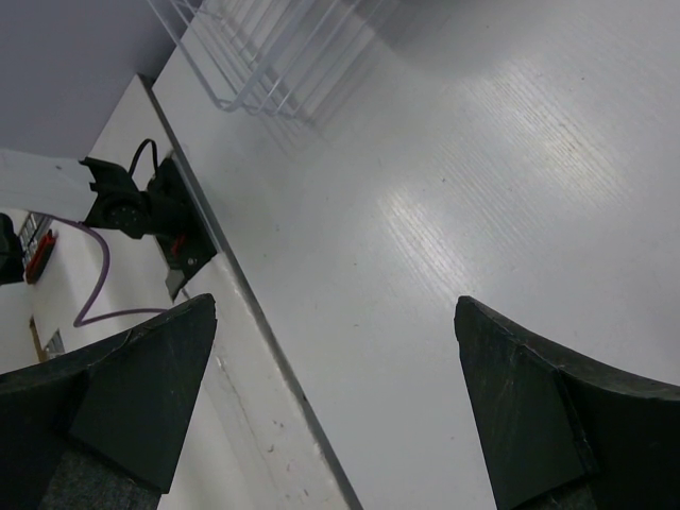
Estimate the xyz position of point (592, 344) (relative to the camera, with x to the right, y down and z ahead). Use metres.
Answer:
(0.194, 0.073, 0.329)

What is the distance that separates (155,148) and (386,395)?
536mm

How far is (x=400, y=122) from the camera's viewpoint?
0.437 m

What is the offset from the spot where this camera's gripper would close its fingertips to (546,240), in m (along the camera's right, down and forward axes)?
(0.173, -0.029, 0.202)

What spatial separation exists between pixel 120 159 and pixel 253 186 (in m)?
0.350

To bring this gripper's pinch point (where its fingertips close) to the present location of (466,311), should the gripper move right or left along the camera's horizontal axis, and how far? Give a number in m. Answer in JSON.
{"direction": "right", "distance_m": 0.043}

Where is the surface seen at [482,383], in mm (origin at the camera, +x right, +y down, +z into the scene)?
(38, 37, 117)

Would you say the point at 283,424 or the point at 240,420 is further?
the point at 240,420

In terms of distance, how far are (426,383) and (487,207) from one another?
17.8 centimetres

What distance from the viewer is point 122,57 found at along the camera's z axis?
0.701 m

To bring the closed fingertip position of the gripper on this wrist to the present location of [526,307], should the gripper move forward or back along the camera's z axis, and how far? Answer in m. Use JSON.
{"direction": "forward", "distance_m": 0.209}

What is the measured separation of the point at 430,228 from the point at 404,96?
145 millimetres

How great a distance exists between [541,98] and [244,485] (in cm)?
56.4

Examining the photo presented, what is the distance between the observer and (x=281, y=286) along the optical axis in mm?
522

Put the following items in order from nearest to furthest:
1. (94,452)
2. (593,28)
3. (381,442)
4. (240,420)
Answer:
(94,452) < (593,28) < (381,442) < (240,420)

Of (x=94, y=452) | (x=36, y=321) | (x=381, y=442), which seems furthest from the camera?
(x=36, y=321)

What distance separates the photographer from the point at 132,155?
727 mm

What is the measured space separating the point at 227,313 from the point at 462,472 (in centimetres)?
34.9

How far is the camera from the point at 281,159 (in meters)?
0.532

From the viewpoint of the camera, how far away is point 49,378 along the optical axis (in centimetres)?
7.5

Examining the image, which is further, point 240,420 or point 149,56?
point 149,56

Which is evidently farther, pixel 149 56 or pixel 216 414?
pixel 149 56

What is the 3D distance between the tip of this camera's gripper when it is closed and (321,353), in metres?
0.344

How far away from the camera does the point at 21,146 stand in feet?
2.414

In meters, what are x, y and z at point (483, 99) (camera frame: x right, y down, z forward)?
(0.127, -0.143, 0.388)

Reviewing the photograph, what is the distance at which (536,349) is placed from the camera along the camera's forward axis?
9.3 cm

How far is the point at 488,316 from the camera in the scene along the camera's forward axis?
0.385 feet
